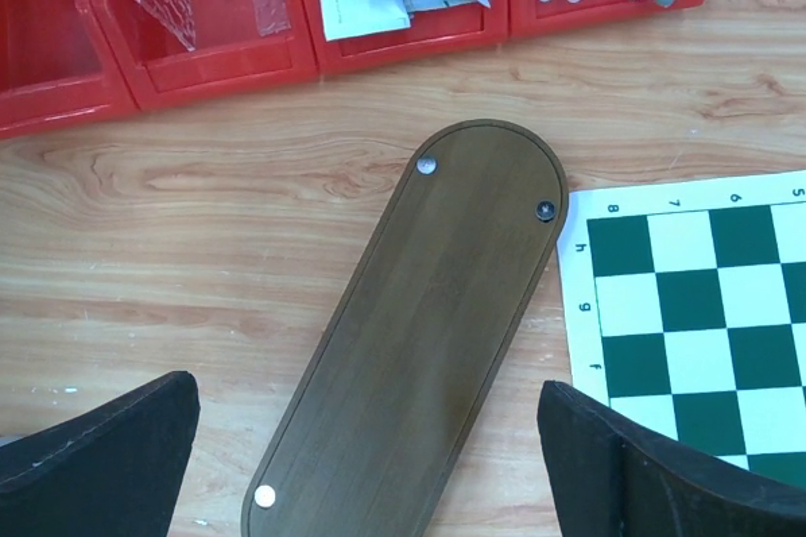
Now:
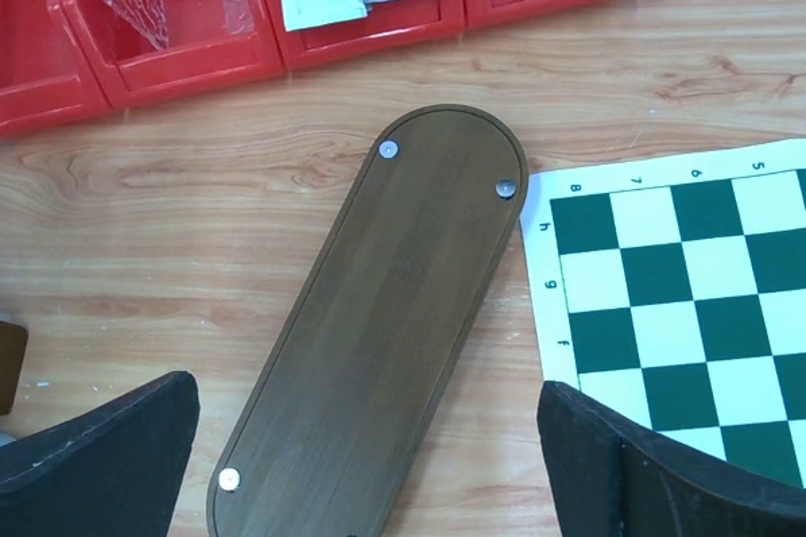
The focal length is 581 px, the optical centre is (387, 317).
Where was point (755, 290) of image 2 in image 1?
[788, 320]
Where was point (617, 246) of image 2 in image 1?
[653, 270]
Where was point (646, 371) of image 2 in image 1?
[676, 398]
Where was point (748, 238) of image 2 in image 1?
[784, 266]
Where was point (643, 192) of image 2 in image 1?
[681, 215]
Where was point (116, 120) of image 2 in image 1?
[141, 118]
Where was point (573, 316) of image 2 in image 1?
[606, 340]
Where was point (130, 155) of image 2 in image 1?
[156, 156]
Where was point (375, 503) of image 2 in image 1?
[408, 524]
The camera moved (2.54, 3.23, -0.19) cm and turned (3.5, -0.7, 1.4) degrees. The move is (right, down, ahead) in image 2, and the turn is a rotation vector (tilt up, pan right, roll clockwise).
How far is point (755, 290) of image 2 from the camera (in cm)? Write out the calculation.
Same point in image 1: (788, 320)
Lens distortion: small
With the camera's turn undone = (788, 320) rotated by (-3.5, 0.7, -1.4) degrees = (800, 346)
Shift in y = 346 - 290 = 56 px
Pixels from centre = 346 - 317 = 29 px
Depth = (focal length · move down - pixels from centre · move ahead) / shift = (581 · 3.23 - 29 · (-0.19)) / 56 = (1876.63 - (-5.51)) / 56 = 1882.14 / 56 = 33.6 cm
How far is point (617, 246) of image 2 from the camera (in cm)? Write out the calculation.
Same point in image 1: (653, 270)
Lens distortion: small
With the camera's turn undone = (653, 270) rotated by (-3.5, 0.7, -1.4) degrees = (660, 299)
Shift in y = 299 - 246 = 53 px
Pixels from centre = 299 - 317 = -18 px
Depth = (focal length · move down - pixels from centre · move ahead) / shift = (581 · 3.23 - (-18) · (-0.19)) / 53 = (1876.63 - 3.42) / 53 = 1873.21 / 53 = 35.3 cm
